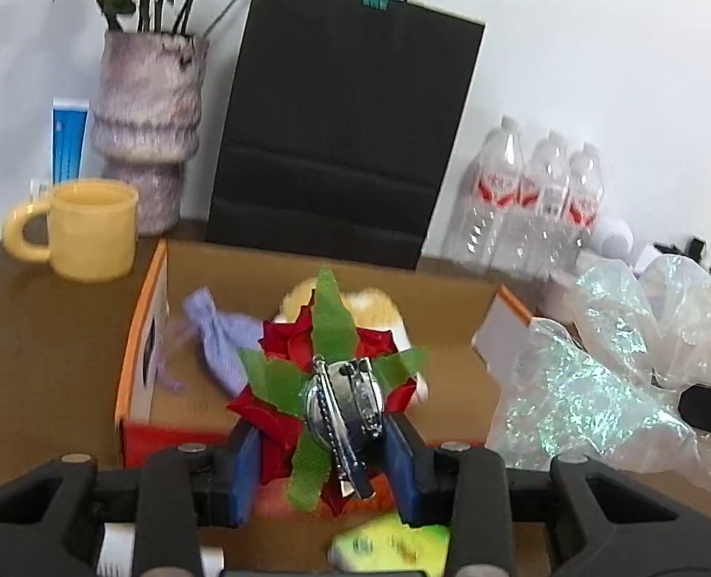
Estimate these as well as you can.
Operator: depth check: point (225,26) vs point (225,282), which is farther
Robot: point (225,26)
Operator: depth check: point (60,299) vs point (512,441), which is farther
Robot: point (60,299)
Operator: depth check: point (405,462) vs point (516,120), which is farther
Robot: point (516,120)
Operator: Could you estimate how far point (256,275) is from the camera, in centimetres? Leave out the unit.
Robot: 46
